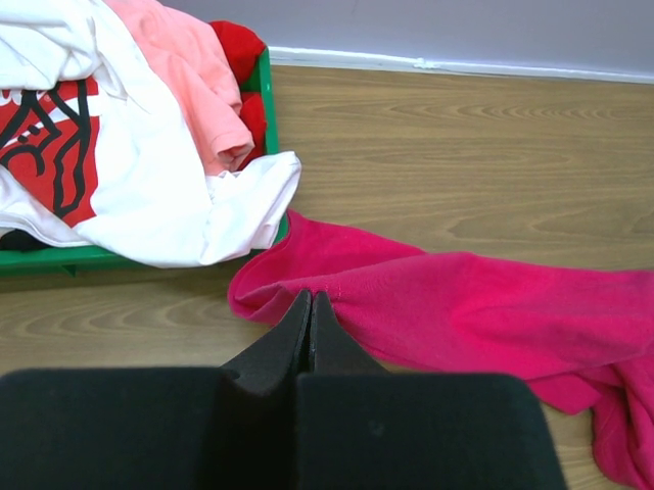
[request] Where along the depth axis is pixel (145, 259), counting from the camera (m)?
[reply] Approximately 0.294 m.
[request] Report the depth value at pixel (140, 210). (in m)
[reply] Approximately 0.311 m.
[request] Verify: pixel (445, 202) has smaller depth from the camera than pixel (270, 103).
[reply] No.
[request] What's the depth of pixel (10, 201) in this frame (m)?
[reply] Approximately 0.318 m.
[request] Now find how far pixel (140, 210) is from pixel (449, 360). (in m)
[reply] Approximately 0.276 m.
